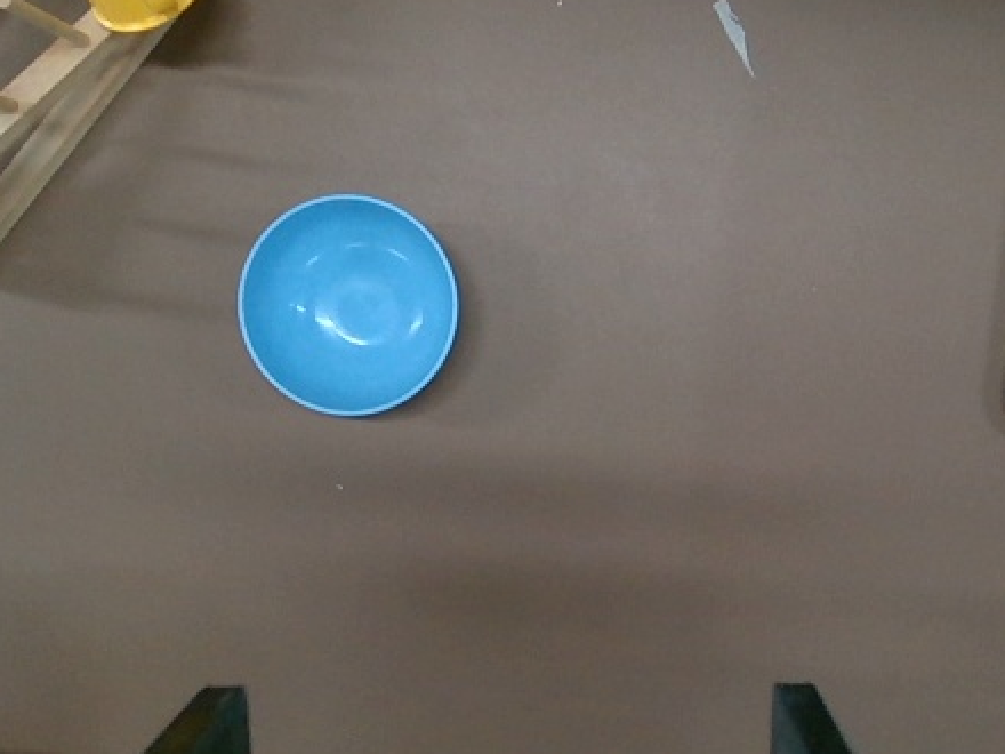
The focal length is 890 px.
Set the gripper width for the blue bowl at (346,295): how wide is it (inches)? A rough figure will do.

Around 5in, I'd say.

